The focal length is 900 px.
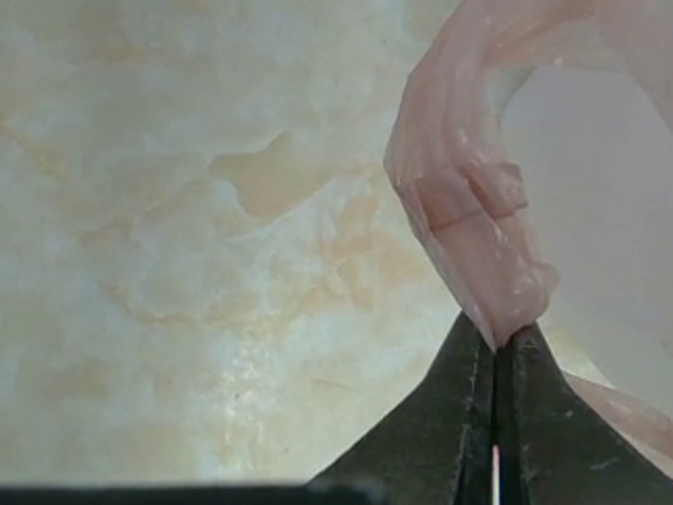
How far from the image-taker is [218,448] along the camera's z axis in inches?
13.85

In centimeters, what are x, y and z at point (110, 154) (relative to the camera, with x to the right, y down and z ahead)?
(-7.7, -3.5, 32.9)

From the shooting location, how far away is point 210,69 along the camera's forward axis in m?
0.329

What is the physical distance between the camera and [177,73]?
1.075 ft

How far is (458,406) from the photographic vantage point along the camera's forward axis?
0.104 meters

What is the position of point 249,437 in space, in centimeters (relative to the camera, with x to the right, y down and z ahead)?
(-3.1, 7.0, 35.3)

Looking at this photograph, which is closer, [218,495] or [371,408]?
[218,495]

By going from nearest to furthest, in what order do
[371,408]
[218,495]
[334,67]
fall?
[218,495]
[334,67]
[371,408]

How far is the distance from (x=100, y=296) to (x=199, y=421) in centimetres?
5.8

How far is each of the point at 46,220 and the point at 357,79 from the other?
0.390 feet

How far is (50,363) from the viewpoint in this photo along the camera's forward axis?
0.339m

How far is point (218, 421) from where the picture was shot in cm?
35.0

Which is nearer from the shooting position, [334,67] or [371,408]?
[334,67]

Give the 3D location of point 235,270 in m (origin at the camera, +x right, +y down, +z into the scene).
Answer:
(-0.036, 0.006, 0.342)

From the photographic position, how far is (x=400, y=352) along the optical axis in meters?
0.355

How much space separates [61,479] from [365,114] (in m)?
0.171

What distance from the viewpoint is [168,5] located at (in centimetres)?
32.3

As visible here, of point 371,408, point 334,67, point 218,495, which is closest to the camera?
point 218,495

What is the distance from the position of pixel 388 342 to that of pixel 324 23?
12.4 cm

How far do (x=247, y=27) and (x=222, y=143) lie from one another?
0.043 m

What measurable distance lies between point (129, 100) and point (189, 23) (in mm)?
34

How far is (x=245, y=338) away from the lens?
1.136ft
